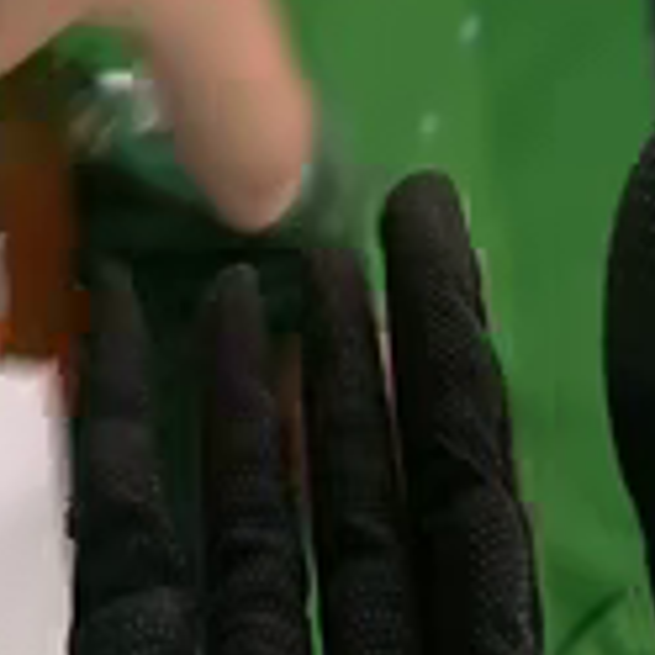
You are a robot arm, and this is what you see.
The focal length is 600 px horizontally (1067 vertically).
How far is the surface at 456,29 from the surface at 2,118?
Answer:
It comes to 124.6 cm.
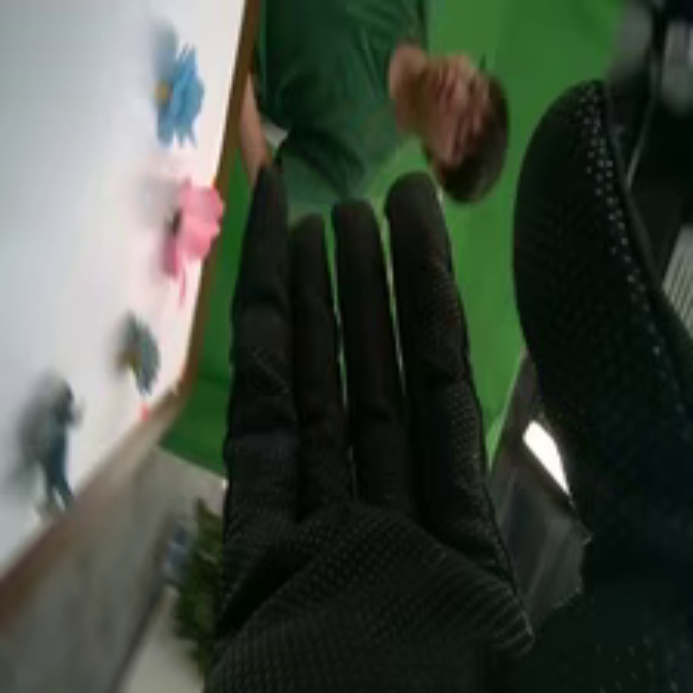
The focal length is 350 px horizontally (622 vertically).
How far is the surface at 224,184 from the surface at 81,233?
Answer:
It comes to 23.8 cm.
